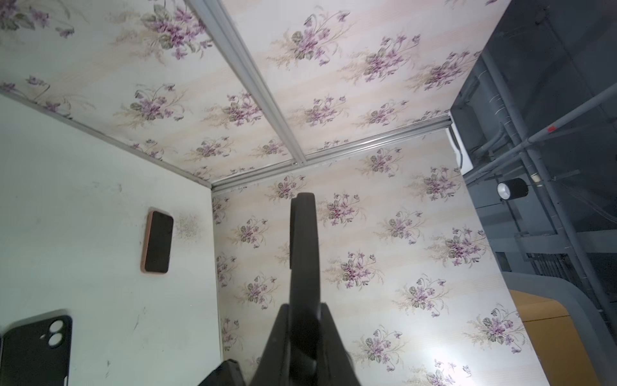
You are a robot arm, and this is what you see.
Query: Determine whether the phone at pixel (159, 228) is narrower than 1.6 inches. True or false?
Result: false
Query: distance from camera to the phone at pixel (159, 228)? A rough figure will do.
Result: 58 centimetres
